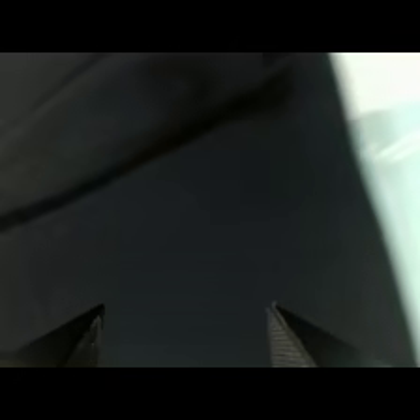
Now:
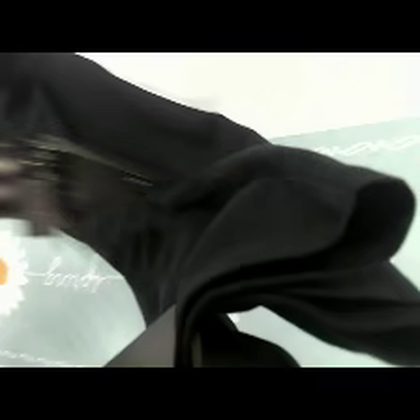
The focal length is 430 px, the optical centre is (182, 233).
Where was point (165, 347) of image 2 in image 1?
on the gripper
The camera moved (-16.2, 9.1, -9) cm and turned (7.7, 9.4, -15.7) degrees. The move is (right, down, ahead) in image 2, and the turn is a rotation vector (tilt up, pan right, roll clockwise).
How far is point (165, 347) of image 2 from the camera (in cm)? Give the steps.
Match in image 1: it moves with the camera, so can't triangulate
Depth ≈ 14.5 cm
